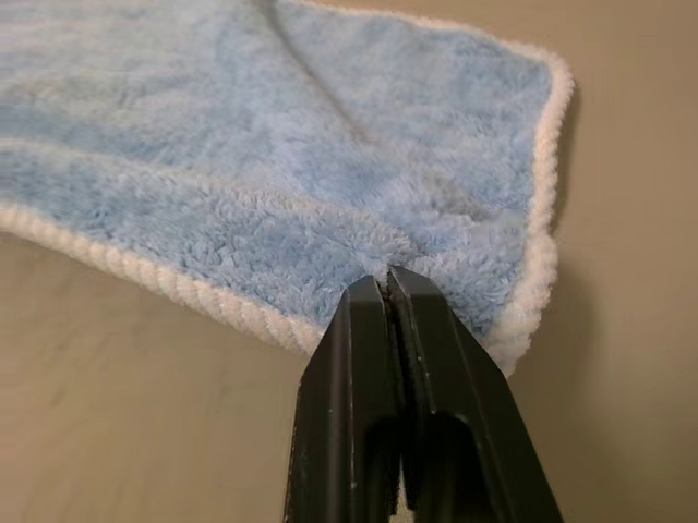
### the point at (297, 101) vs the point at (242, 27), which is further away
point at (242, 27)

### From the camera, how far is the point at (280, 17)? Use cm. Just the number.
17.5

### If I drew a straight line from the point at (137, 477) to the point at (297, 101), how long would it be? Use cm. Just the number.
12.6

### Which is closer to the camera if you compare the point at (137, 477) and the point at (510, 284)?
point at (510, 284)

### Depth to the point at (43, 92), please. Use cm. Just the number.
15.8

### Is the point at (474, 50) less than 8 cm away from where the picture was taken?
no

